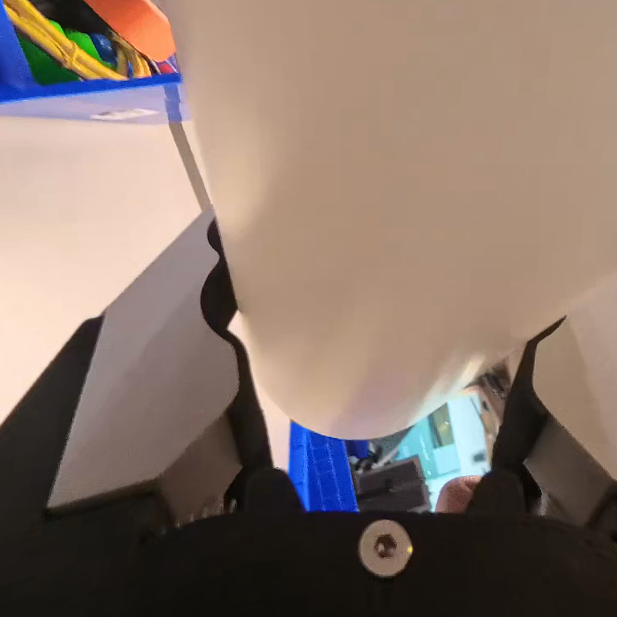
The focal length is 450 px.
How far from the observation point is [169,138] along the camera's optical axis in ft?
1.517

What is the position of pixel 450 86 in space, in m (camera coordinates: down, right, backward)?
(-0.019, 0.012, -0.035)

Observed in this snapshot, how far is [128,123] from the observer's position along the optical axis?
1.219 ft

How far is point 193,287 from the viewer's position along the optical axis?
0.329 ft

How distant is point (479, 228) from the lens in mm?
48

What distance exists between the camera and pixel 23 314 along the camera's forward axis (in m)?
0.227

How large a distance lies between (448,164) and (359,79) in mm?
12

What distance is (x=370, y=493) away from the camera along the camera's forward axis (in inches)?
80.63

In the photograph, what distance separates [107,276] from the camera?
0.300 metres

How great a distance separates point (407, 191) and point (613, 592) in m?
0.048

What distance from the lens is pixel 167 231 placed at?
16.07 inches

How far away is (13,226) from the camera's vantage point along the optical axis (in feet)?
0.757

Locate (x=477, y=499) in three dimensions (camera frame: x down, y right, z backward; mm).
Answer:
(24, 23, -60)

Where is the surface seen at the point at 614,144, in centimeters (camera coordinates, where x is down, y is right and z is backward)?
(-1.6, 3.0, -3.7)
